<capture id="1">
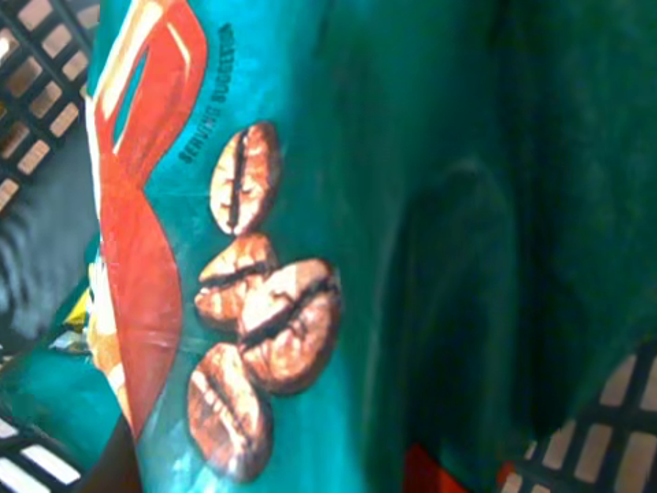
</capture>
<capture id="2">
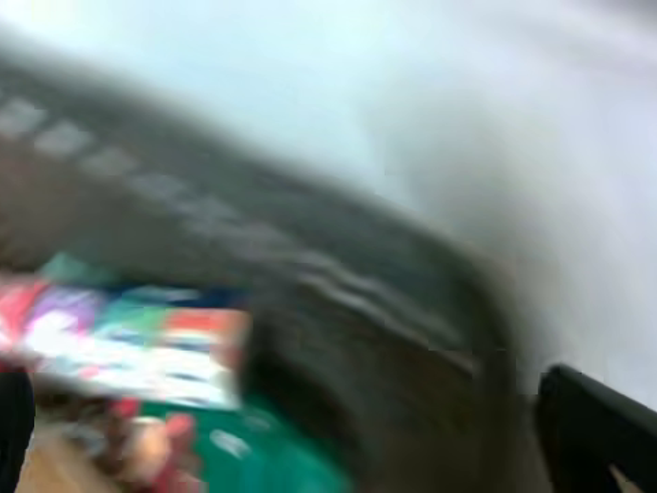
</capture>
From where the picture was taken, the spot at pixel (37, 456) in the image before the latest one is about 0.182 metres away.
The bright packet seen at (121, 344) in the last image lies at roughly 0.290 metres from the camera.
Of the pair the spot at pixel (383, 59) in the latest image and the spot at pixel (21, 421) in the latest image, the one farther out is the spot at pixel (383, 59) in the latest image.
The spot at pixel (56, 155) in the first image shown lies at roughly 0.305 metres from the camera.
